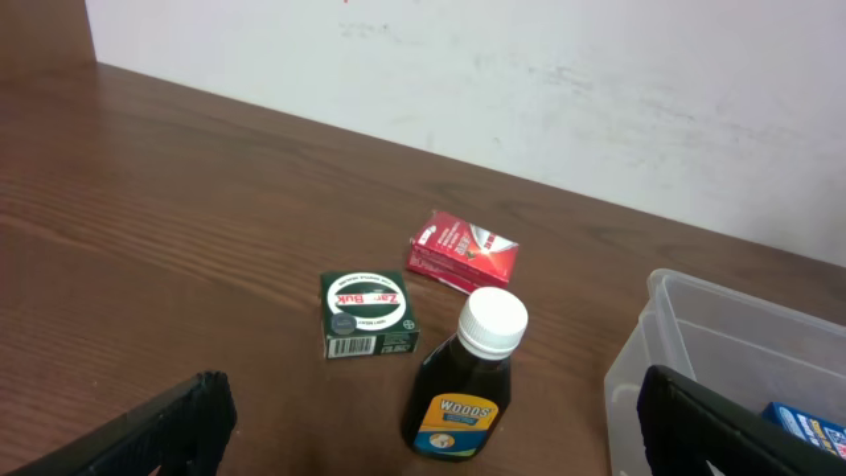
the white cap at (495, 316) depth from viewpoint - 19.5 cm
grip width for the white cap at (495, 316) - 2.9 cm
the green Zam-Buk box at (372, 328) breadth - 6.1 cm
